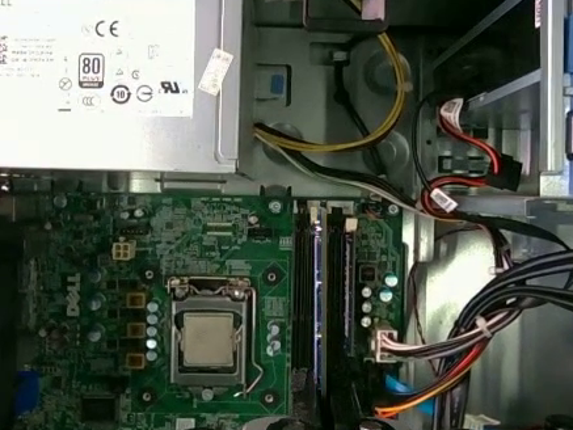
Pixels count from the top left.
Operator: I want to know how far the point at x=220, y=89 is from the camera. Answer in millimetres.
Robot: Close to 177 millimetres.
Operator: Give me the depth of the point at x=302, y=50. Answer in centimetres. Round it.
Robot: Roughly 33 centimetres.
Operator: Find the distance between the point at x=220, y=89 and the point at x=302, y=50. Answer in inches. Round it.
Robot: roughly 7 inches
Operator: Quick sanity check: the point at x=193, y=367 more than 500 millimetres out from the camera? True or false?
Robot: False.
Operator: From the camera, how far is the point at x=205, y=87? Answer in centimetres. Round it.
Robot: It's roughly 18 centimetres from the lens.
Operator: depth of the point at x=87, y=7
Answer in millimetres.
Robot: I'd estimate 175 millimetres.
